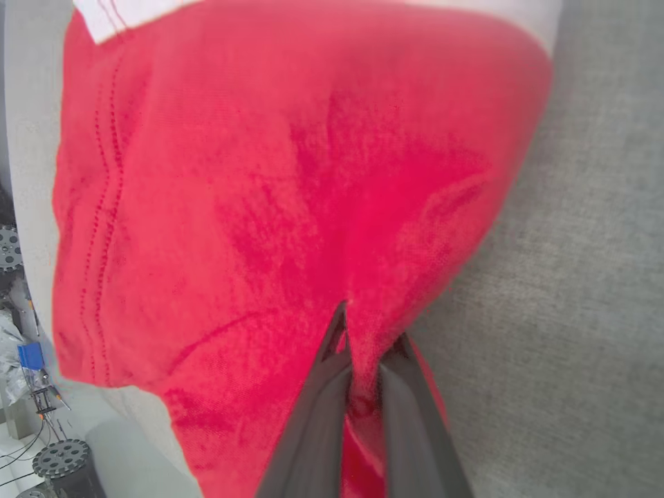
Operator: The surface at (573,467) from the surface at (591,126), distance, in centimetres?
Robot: 8.4
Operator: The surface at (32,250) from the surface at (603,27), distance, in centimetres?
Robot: 49.3
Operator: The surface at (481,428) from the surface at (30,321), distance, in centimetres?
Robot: 209.2
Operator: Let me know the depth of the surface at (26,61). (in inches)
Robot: 12.5
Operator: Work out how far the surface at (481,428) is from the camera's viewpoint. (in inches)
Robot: 3.6
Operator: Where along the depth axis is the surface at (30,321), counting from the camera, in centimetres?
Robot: 160.5
